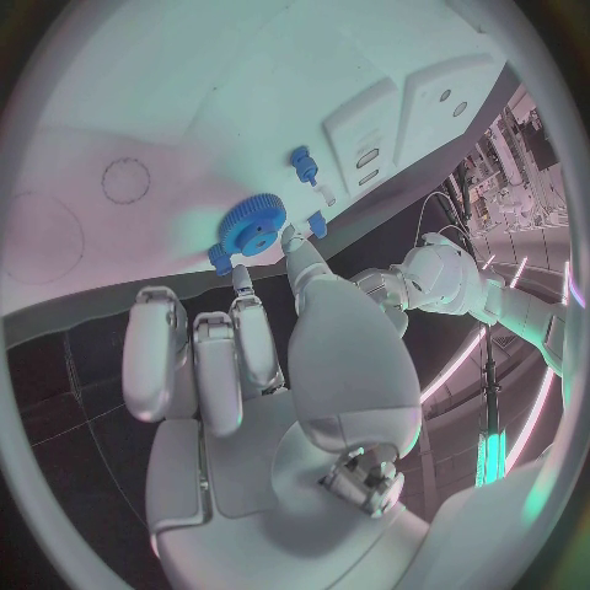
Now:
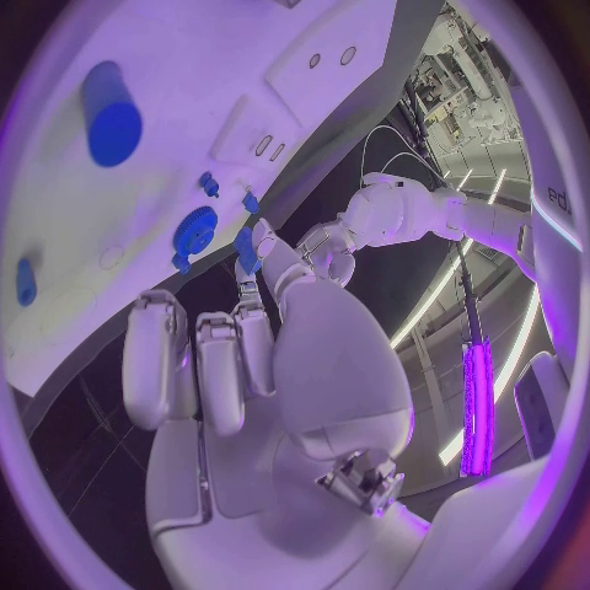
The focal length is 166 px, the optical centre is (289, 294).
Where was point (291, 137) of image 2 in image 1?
[384, 168]
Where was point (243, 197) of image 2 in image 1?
[313, 213]
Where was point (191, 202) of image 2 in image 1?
[269, 178]
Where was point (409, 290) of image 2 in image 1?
[424, 369]
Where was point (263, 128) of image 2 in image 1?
[380, 136]
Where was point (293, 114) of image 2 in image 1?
[400, 142]
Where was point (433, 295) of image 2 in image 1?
[442, 379]
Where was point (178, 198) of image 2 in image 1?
[260, 157]
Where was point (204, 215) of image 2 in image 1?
[276, 208]
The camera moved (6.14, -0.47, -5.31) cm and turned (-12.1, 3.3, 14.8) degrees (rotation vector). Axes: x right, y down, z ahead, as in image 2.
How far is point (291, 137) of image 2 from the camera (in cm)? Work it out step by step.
Match in image 1: (384, 168)
Lens distortion: too large to triangulate
Estimated depth ~ 17.8 cm
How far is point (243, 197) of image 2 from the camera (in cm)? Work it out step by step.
Match in image 1: (313, 213)
Lens distortion: too large to triangulate
Estimated depth ~ 23.7 cm
